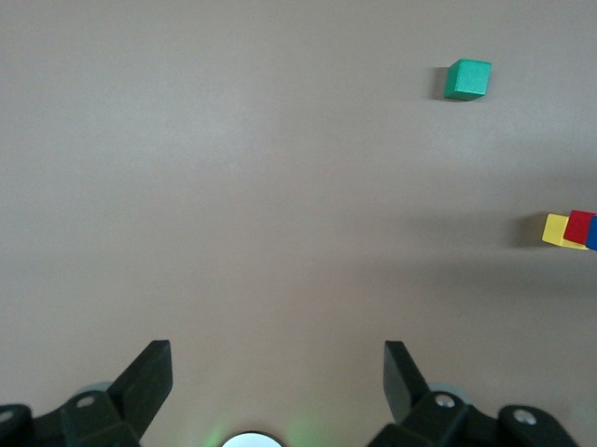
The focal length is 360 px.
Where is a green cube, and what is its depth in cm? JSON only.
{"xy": [467, 79], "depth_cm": 55.4}
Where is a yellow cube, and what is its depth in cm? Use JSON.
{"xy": [556, 223], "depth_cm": 61.9}
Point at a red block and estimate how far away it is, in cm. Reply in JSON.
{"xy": [579, 223], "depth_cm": 56.2}
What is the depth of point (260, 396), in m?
0.71
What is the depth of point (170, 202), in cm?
65.0
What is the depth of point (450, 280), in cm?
66.2
